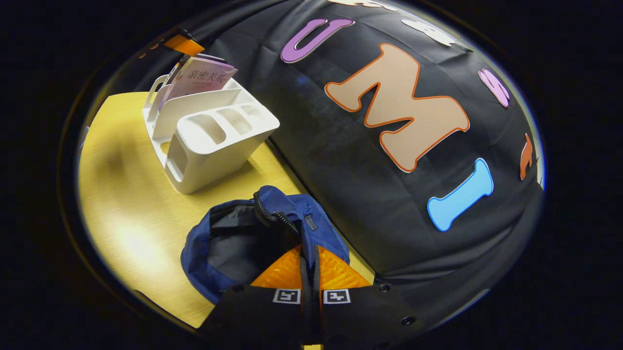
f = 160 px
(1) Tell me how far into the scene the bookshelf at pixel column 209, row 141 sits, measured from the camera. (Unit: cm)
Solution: 22.1
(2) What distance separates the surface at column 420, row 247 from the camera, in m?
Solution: 0.387
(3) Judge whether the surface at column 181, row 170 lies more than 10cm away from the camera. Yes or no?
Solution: Yes
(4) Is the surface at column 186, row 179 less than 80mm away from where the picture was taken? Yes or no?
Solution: No
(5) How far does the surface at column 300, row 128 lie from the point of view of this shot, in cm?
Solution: 46.3
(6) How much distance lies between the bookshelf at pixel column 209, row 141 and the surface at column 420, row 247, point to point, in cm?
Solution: 66.3
